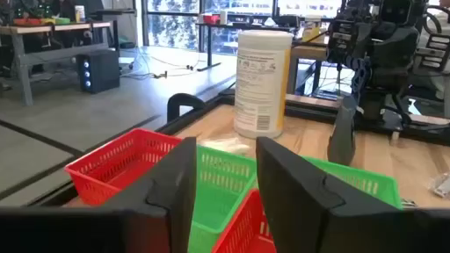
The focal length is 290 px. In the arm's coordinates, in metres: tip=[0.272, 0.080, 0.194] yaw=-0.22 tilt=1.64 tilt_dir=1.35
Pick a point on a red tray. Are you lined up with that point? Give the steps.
Red tray: at (110, 168)
Spot straight below the gripper: below the picture
Gap right in the picture ≈ -0.154 m
Gap up in the picture ≈ 0.298 m
Picture right, in the arm's axes = (cos(yaw), sin(yaw)) = (cos(-0.22), sin(-0.22)) = (0.976, -0.218)
Picture up, in the arm's axes = (-sin(yaw), cos(yaw)) = (0.218, 0.976)
Move = gap right × picture right + gap up × picture up = -0.154 × (0.976, -0.218) + 0.298 × (0.218, 0.976) = (-0.085, 0.324) m
New position = tip + move = (0.272, 0.080) + (-0.085, 0.324) = (0.187, 0.404) m
Distance to move = √((-0.085)² + 0.324²) = 0.335 m
Lined up (within 0.02 m)? 0.335 ≥ 0.02, so no
